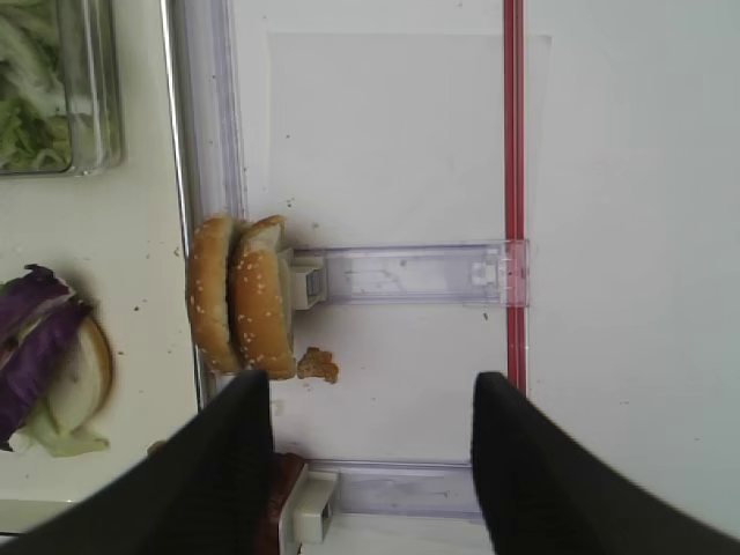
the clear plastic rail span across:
3.3 cm
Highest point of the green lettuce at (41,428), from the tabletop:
2.5 cm
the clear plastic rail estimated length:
11.7 cm
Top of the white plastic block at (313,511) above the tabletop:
4.4 cm
